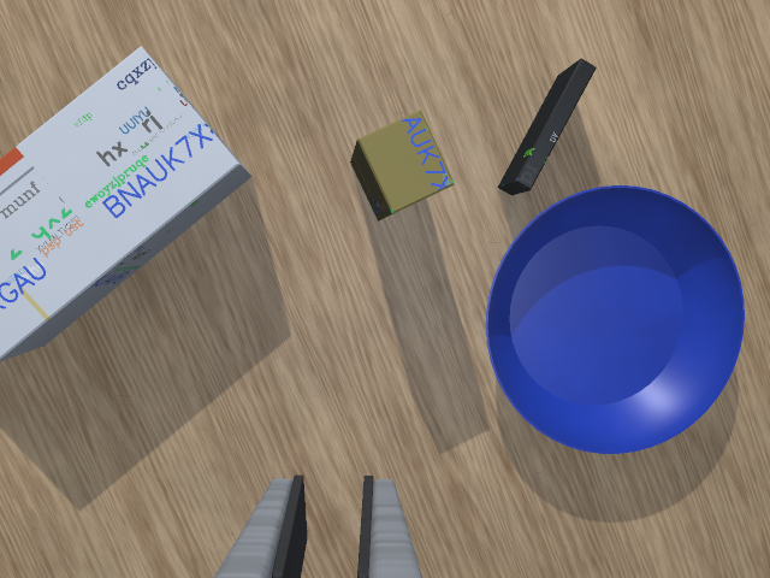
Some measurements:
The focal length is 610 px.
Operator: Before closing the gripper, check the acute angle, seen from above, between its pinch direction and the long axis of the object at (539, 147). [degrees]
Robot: 62
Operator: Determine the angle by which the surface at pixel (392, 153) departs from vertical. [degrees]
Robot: 90
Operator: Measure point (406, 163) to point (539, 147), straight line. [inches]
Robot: 3
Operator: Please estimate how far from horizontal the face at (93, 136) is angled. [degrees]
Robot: 0
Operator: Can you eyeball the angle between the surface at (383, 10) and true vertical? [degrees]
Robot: 90
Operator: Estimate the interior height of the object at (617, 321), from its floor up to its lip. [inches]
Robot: 1
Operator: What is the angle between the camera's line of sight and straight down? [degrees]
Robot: 7
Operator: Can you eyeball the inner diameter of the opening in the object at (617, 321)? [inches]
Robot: 5
